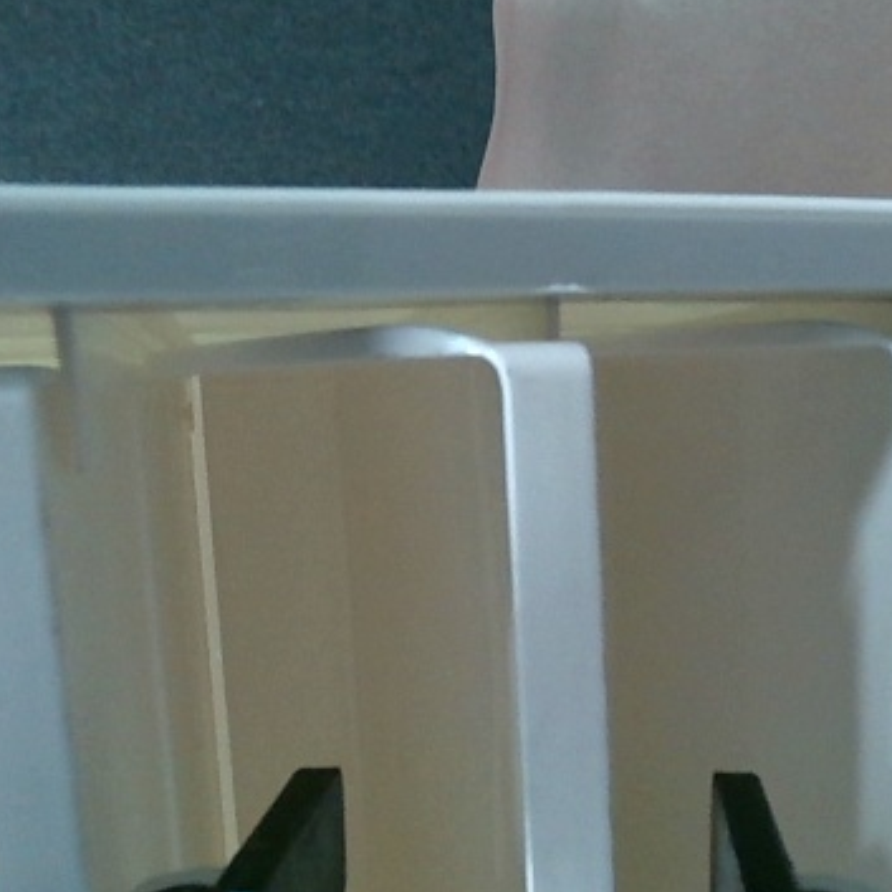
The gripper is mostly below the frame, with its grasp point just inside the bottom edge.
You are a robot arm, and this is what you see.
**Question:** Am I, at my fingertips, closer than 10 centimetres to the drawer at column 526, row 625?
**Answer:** yes

